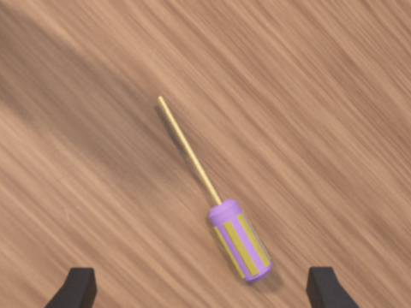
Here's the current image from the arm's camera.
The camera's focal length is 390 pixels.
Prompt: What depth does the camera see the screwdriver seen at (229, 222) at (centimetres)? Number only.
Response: 23.0

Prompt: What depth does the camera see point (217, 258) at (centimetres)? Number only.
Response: 24.3

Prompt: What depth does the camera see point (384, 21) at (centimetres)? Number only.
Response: 35.7

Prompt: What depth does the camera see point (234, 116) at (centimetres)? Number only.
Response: 27.3

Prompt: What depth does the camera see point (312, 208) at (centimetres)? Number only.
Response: 27.8

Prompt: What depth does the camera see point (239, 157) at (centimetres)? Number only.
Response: 26.6

